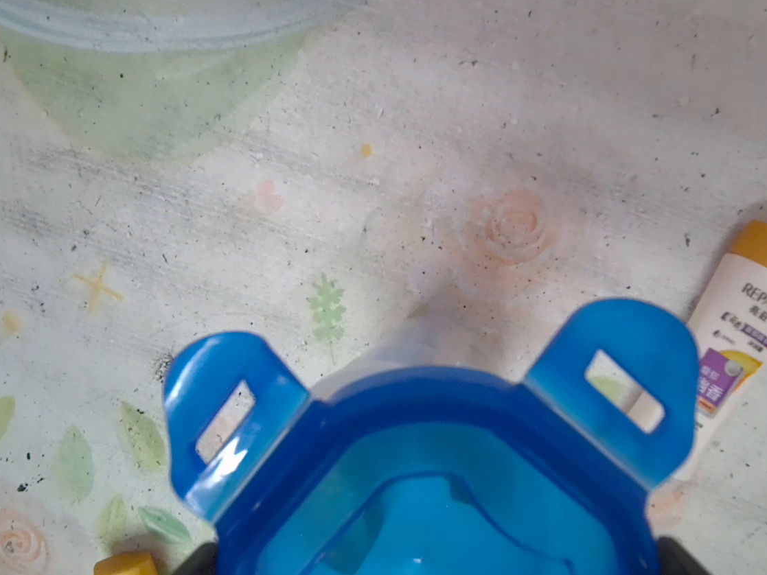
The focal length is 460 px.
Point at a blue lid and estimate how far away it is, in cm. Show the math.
Location: (426, 510)
Endpoints: (186, 502), (646, 493)
Size in the image = sqrt((646 - 186)**2 + (502 - 493)**2) = 460 px
Actual size ~ 8.7 cm
Depth = focal length * actual size / size in the image = 460 * 8.7 / 460 = 8.7 cm
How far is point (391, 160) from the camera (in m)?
0.246
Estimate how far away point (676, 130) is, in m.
0.230
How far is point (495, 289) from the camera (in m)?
0.248
